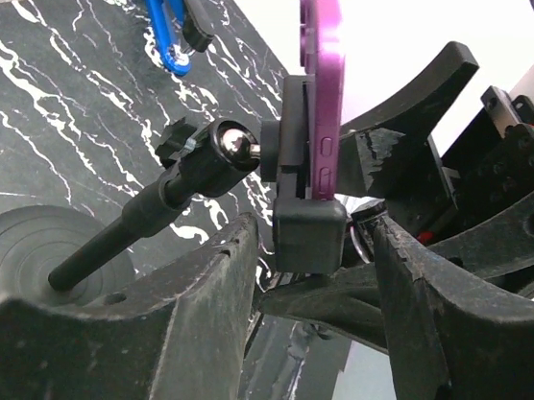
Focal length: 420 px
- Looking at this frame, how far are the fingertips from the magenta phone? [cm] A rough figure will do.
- 7cm
